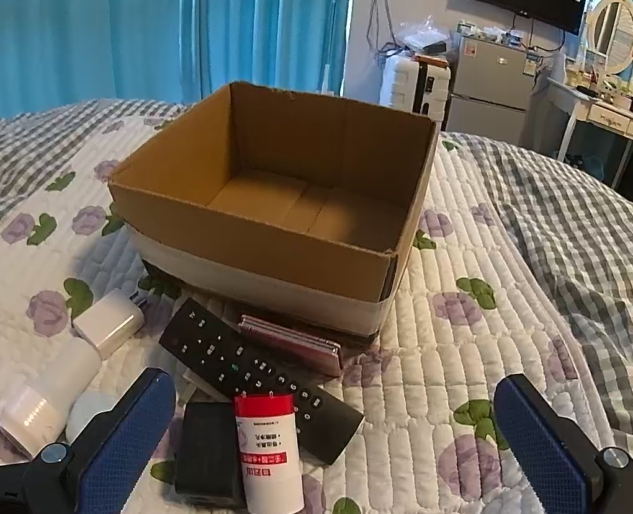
Q1. the depth at the spot at (466, 415) in m?
A1. ~0.228 metres.

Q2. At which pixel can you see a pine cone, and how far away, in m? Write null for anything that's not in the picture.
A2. null

Q3. Give a pixel on a white charger block, and its distance along the optical axis in m. Write null for anything that's not in the picture.
A3. (108, 323), 0.271 metres

Q4. Is the black remote out past 0.1 metres from the camera? Write null for anything that's not in the picture.
A4. Yes.

Q5. is the dressing table closer than 0.71 metres to the camera
Write null for anything that's not in the picture.
A5. No.

